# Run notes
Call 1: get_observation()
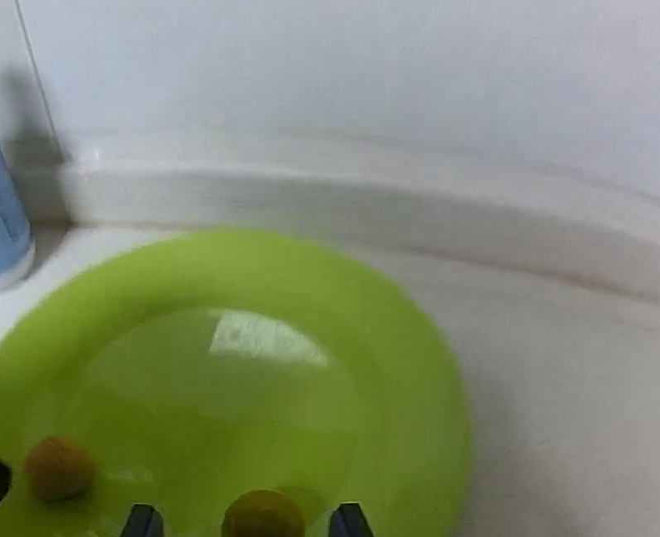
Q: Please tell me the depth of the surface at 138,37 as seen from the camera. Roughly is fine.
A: 0.25 metres
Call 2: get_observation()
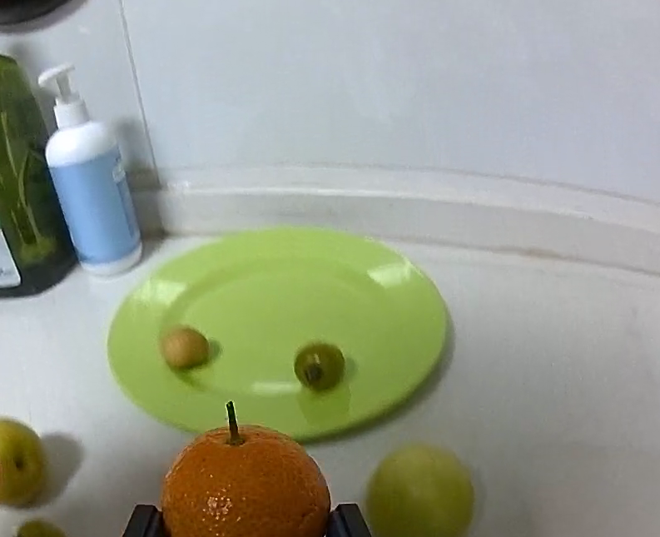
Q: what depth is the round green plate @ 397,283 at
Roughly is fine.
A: 0.36 metres
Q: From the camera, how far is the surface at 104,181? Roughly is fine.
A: 0.38 metres
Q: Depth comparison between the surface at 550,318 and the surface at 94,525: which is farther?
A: the surface at 550,318
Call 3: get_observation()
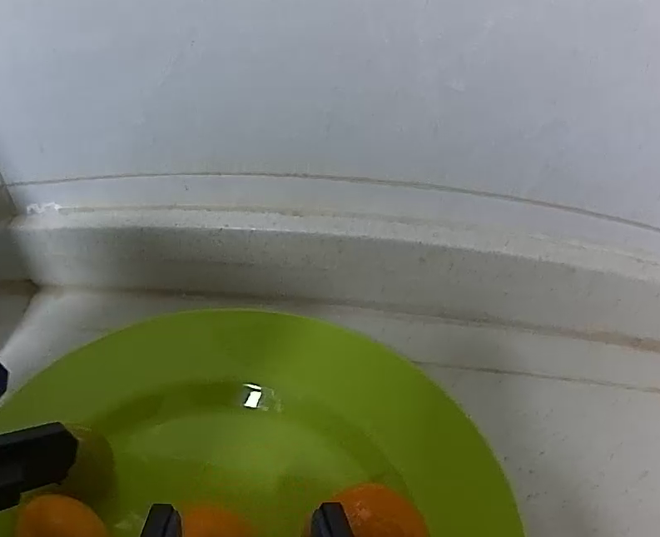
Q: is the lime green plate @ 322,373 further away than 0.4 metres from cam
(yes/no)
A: no
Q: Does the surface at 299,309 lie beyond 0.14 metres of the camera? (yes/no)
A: yes
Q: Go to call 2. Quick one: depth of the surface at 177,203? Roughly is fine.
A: 0.46 metres
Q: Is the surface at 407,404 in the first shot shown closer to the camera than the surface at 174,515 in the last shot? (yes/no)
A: no
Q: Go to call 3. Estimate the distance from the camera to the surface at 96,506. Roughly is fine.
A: 0.16 metres
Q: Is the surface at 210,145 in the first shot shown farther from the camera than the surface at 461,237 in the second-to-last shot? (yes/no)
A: no
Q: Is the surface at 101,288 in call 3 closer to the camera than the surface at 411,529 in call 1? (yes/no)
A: no
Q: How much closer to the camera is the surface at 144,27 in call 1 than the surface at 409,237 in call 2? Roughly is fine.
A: 0.20 metres
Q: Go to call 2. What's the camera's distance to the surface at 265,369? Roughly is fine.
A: 0.30 metres
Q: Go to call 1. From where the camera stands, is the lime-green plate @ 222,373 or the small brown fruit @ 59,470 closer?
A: the small brown fruit
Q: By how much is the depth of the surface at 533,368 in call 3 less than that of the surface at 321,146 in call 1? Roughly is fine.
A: 0.06 metres
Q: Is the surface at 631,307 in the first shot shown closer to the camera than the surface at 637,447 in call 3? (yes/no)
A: no
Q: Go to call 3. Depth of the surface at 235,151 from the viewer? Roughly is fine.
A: 0.22 metres
